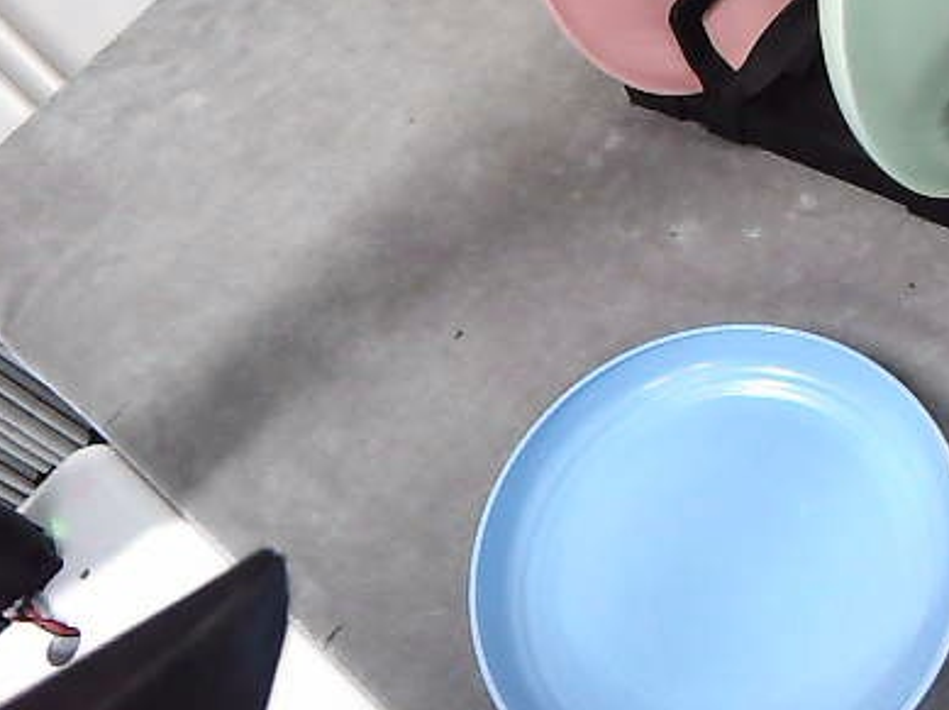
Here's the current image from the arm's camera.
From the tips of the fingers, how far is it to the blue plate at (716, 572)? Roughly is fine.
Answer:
0.32m
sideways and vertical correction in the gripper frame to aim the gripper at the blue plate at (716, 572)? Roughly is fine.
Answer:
right: 0.04m / down: 0.18m
